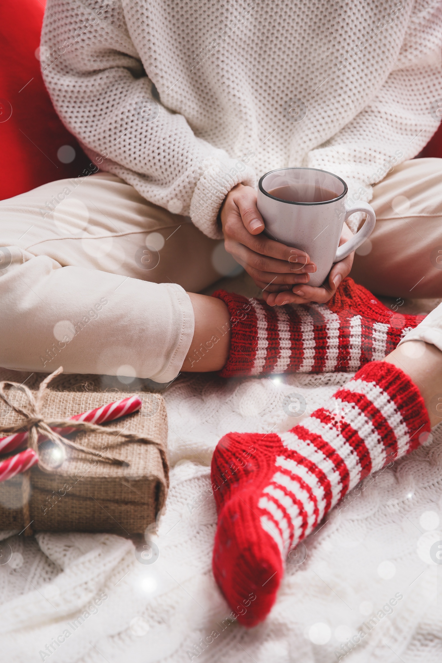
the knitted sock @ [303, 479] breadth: 10.6cm
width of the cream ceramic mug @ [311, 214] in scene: 10.8cm
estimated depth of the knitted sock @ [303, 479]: 47.9cm
